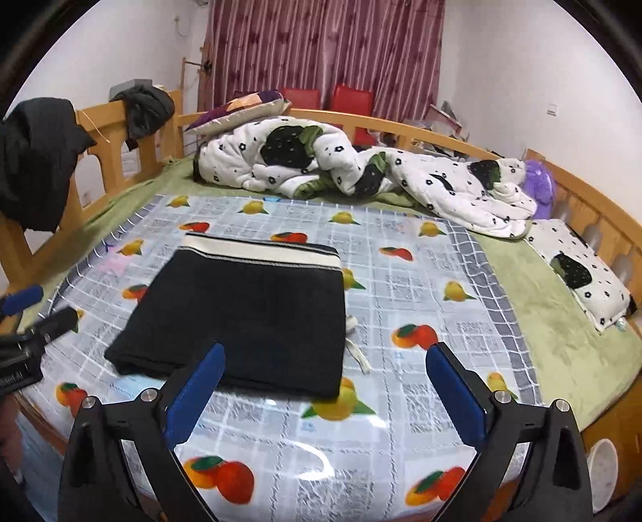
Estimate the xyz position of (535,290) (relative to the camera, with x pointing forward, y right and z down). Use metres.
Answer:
(0.516, 0.599, 0.048)

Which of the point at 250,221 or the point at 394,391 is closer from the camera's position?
the point at 394,391

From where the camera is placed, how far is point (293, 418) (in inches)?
9.80

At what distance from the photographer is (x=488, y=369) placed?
12.20 inches

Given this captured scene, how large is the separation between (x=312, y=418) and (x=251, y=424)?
7.1 centimetres

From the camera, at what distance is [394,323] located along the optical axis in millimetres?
387

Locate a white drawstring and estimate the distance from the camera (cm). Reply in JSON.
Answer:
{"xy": [357, 349], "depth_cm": 33.7}

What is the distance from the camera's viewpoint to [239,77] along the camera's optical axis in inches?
67.32

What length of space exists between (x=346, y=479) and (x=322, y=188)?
0.728 m

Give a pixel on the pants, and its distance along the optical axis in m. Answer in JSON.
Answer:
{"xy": [249, 313], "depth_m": 0.319}

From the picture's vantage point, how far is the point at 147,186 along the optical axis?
0.761 m

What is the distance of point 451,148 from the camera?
1.016m

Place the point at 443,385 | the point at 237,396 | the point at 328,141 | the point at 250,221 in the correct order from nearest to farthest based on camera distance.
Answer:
1. the point at 443,385
2. the point at 237,396
3. the point at 250,221
4. the point at 328,141

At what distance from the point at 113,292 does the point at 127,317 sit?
92 millimetres

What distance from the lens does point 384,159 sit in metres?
0.742

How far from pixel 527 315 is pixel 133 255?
916mm

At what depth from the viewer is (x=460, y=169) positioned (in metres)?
0.962

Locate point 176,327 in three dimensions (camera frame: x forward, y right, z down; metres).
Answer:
(0.285, -0.202, 0.072)

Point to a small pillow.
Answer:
(578, 277)

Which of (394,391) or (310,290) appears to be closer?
(394,391)
